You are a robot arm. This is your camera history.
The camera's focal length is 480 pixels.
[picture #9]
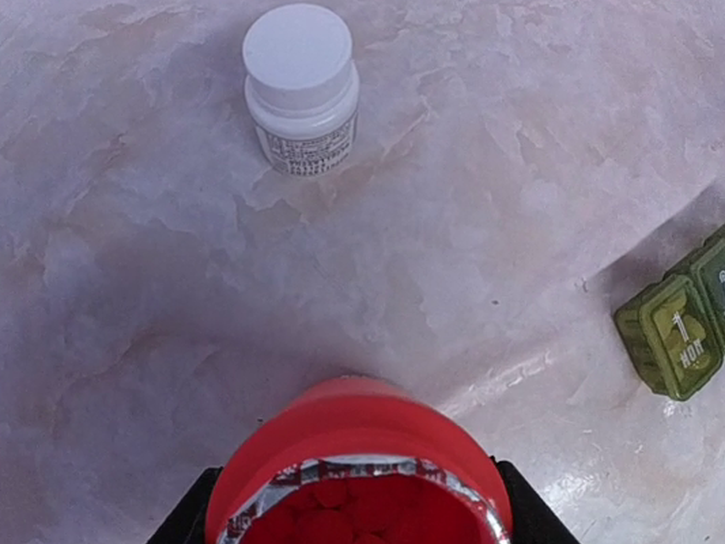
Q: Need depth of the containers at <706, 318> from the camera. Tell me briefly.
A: Close to 14.4 centimeters.
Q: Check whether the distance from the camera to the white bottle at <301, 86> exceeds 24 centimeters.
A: nope
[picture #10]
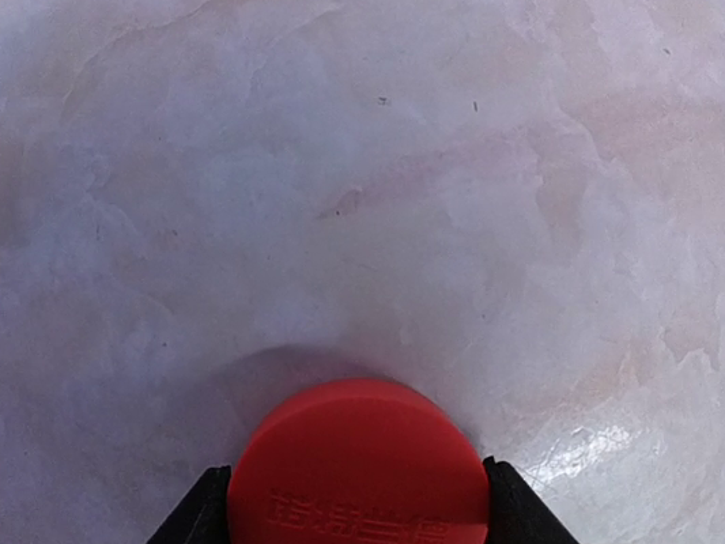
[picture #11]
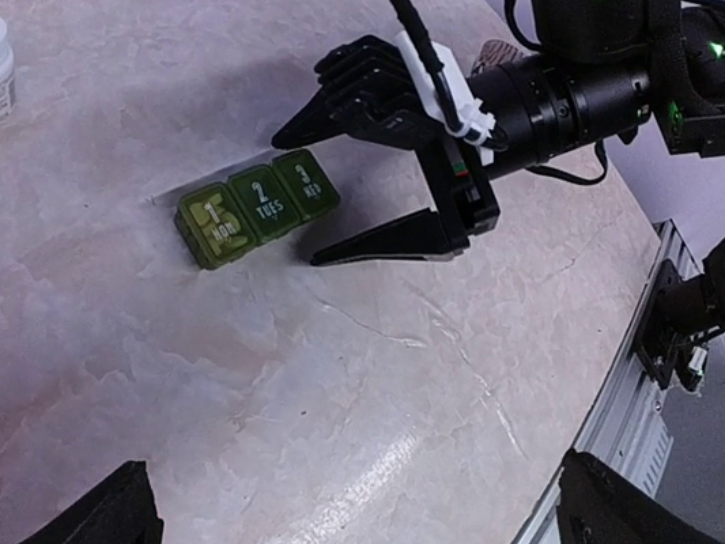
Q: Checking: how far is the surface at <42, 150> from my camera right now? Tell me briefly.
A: Its depth is about 21.4 centimeters.
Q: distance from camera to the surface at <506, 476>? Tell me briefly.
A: Roughly 29.2 centimeters from the viewpoint.
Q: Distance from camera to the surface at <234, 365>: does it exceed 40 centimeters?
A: nope
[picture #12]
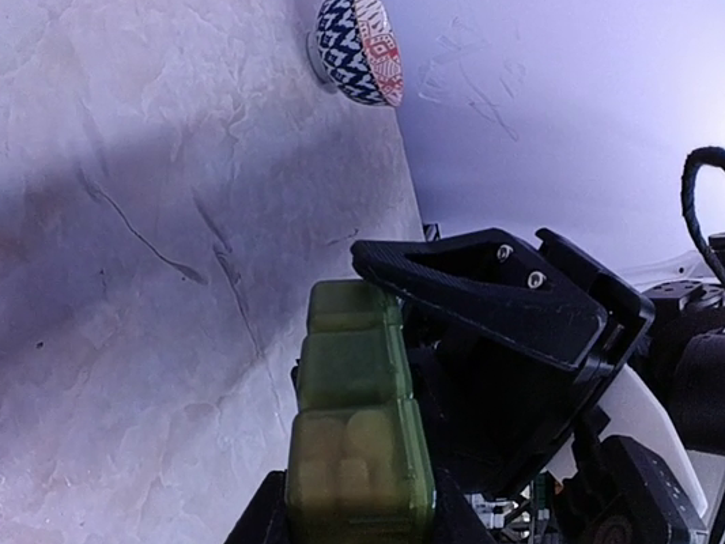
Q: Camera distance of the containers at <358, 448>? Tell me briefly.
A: Its depth is about 7.8 centimeters.
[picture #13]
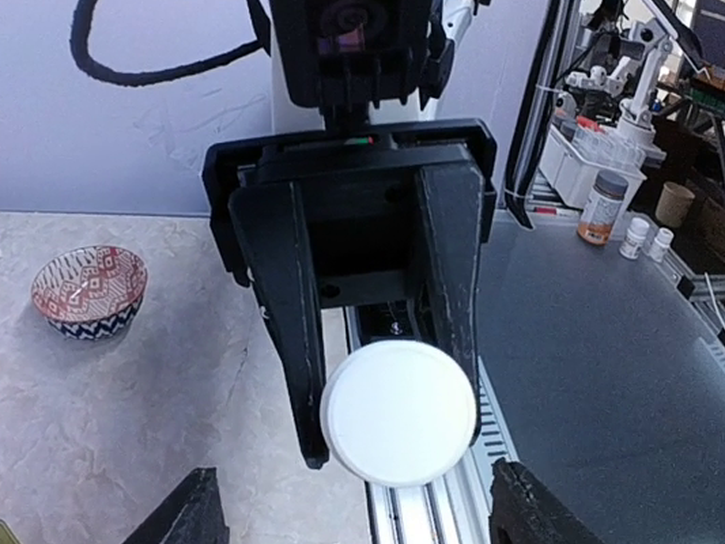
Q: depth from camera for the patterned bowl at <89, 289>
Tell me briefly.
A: Its depth is about 44.4 centimeters.
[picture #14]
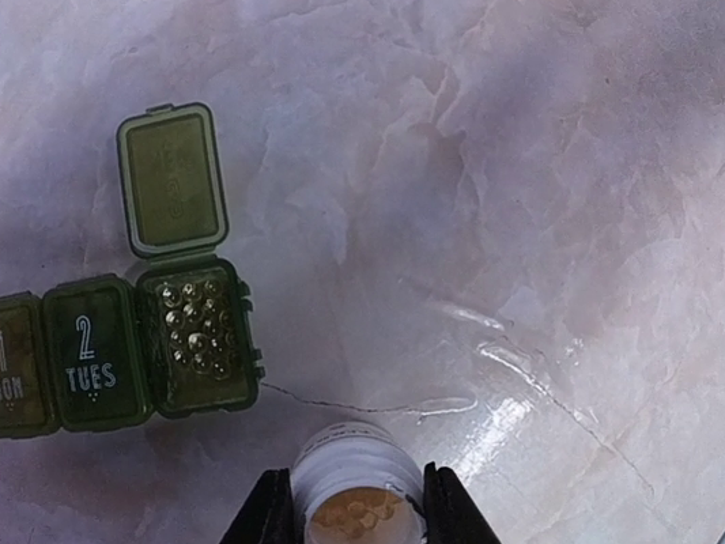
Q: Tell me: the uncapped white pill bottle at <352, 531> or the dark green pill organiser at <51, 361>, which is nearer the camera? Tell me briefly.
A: The uncapped white pill bottle.
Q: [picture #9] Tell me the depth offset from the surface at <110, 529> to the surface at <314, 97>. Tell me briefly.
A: My estimate is -2.7 centimeters.
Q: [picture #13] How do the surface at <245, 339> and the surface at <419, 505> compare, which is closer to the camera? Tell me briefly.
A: The surface at <419, 505>, by the look of it.
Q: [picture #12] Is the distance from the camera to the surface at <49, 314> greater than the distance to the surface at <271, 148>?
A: nope
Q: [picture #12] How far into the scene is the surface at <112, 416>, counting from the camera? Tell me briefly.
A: The camera is 15.6 centimeters from the surface at <112, 416>.
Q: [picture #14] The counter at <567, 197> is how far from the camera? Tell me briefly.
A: 15.8 centimeters from the camera.
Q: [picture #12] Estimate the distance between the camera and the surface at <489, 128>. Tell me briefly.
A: 65.2 centimeters.
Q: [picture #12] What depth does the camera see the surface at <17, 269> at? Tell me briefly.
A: It's roughly 12.7 centimeters from the lens.
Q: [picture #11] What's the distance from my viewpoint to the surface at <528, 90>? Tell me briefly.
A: Depth: 21.8 centimeters.
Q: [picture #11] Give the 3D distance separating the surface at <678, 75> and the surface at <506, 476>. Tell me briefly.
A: Straight line: 26.0 centimeters.
